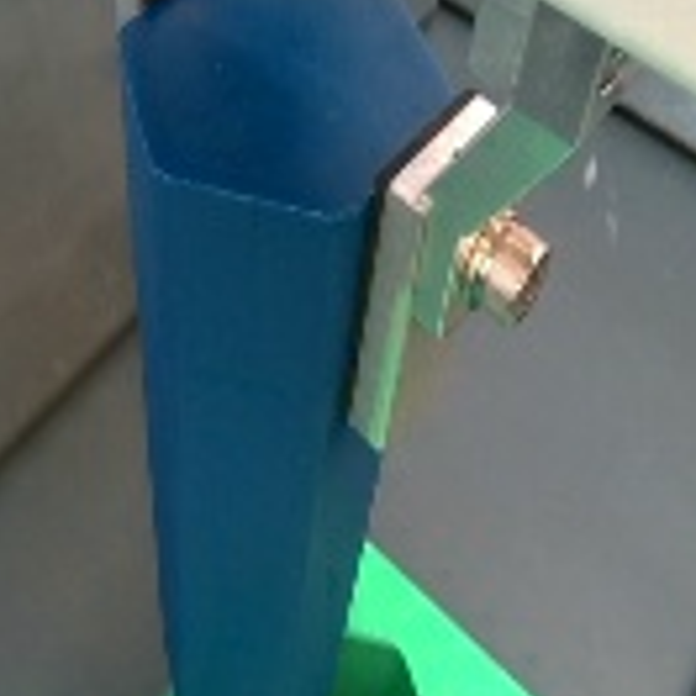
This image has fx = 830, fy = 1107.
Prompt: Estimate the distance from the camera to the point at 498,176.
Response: Roughly 11.3 cm.

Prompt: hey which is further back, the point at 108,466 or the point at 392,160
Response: The point at 108,466.

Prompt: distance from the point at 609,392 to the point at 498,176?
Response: Roughly 29.0 cm.

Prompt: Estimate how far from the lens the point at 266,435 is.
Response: Roughly 14.0 cm.

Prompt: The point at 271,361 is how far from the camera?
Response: Roughly 13.0 cm.

